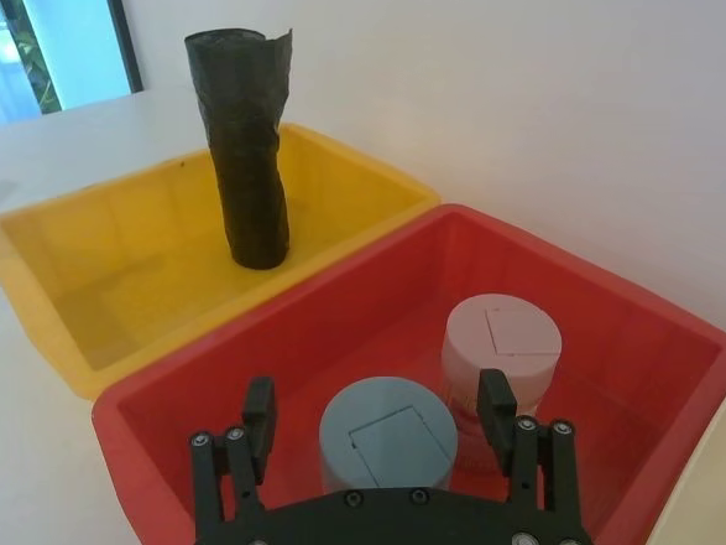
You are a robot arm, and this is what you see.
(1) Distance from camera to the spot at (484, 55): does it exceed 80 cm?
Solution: no
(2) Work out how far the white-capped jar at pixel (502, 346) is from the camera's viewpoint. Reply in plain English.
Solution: The white-capped jar at pixel (502, 346) is at a depth of 20.5 cm.
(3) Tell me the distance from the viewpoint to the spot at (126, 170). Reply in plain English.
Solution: The distance from the camera to the spot at (126, 170) is 49.5 cm.
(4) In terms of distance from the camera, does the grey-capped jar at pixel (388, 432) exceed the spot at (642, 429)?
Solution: no
